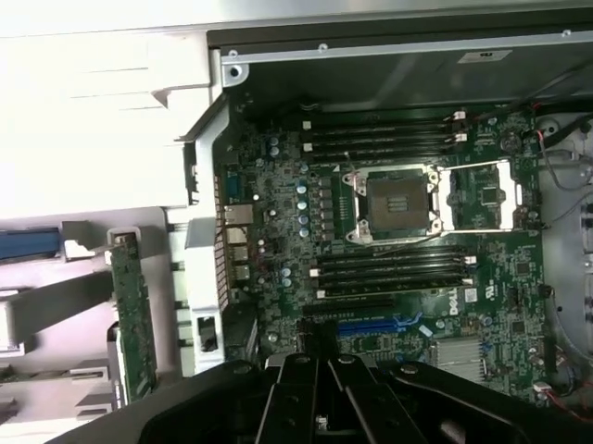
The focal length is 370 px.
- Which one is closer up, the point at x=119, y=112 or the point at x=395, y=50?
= point at x=395, y=50
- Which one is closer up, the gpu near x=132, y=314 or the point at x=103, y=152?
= gpu near x=132, y=314
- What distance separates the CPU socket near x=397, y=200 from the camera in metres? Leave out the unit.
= 0.350
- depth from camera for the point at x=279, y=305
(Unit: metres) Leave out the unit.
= 0.354
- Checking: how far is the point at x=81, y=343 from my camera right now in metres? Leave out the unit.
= 0.365
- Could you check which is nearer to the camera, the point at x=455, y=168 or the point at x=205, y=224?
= point at x=205, y=224
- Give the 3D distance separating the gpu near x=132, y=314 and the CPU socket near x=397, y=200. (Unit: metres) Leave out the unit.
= 0.261
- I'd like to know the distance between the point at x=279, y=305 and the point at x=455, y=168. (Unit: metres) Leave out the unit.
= 0.208
